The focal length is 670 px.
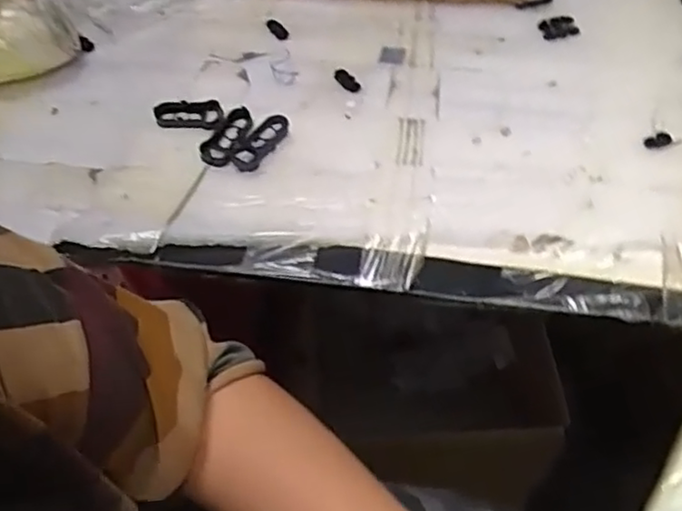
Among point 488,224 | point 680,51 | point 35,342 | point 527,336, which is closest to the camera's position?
point 35,342

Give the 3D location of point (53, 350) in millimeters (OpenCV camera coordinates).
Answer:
(-120, 40, 281)

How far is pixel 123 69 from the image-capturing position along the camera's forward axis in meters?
0.546

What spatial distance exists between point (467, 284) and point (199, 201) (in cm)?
18.9

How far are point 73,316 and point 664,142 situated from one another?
0.403 meters

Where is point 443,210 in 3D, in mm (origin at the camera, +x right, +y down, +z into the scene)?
(68, -30, 445)

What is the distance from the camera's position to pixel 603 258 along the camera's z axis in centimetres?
42.2

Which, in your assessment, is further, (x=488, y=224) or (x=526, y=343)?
(x=526, y=343)

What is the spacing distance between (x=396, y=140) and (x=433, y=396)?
80.3 cm

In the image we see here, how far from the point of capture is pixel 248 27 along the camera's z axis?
1.872 feet

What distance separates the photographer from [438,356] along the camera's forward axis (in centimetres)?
119.0

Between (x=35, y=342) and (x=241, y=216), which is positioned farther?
(x=241, y=216)

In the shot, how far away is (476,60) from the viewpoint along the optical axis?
53.9cm

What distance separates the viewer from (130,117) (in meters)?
0.517

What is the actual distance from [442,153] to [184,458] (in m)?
0.264

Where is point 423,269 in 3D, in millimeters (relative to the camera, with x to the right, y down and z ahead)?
(53, 9, 428)

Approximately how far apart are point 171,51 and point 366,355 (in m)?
0.806

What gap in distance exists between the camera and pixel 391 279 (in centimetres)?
42.5

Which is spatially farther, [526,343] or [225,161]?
[526,343]

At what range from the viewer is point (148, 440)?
0.338m

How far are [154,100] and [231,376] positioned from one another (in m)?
0.249

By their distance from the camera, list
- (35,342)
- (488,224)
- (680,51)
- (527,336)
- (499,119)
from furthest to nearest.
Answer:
(527,336)
(680,51)
(499,119)
(488,224)
(35,342)

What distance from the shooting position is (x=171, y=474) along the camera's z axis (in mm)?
347
